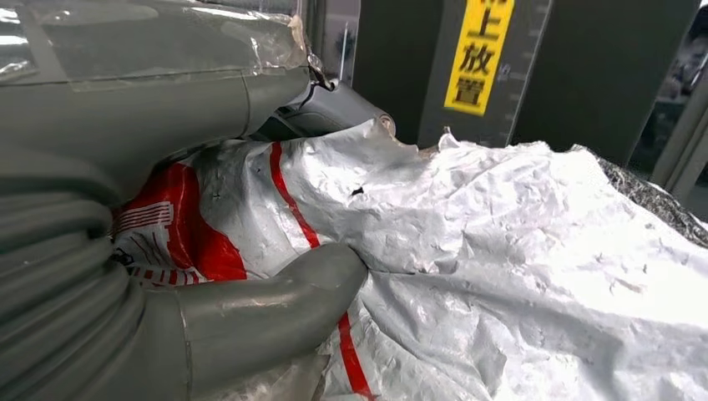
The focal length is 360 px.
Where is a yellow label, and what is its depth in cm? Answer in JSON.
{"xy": [477, 56], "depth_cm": 18.0}
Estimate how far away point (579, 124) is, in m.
0.170
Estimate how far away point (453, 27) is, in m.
0.180
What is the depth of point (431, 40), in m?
0.187
